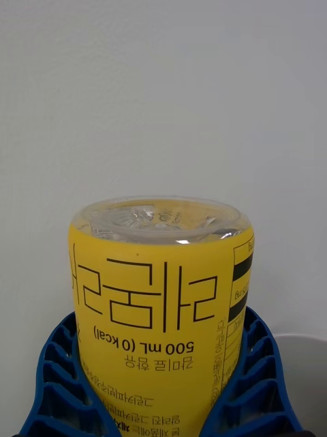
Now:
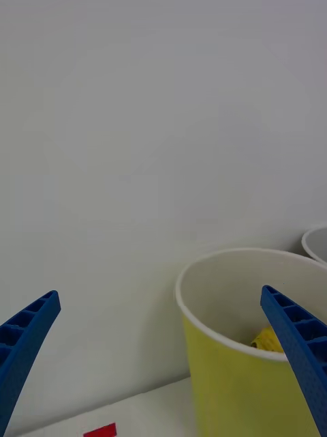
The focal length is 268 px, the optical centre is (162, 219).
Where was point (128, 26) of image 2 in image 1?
out of view
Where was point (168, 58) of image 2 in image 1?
out of view
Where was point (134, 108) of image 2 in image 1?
out of view
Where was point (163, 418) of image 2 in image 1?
out of view
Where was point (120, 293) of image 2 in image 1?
out of view
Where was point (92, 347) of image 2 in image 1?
out of view
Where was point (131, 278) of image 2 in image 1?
out of view
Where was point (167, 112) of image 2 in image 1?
out of view
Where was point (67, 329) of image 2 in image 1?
out of view
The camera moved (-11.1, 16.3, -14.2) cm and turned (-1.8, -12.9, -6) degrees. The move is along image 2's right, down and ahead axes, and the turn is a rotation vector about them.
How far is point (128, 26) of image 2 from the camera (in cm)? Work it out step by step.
Same point in image 1: out of view, so can't triangulate
Depth by eye ≈ 28.8 cm
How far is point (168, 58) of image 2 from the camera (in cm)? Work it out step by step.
Same point in image 1: out of view, so can't triangulate
Depth by eye ≈ 31.0 cm
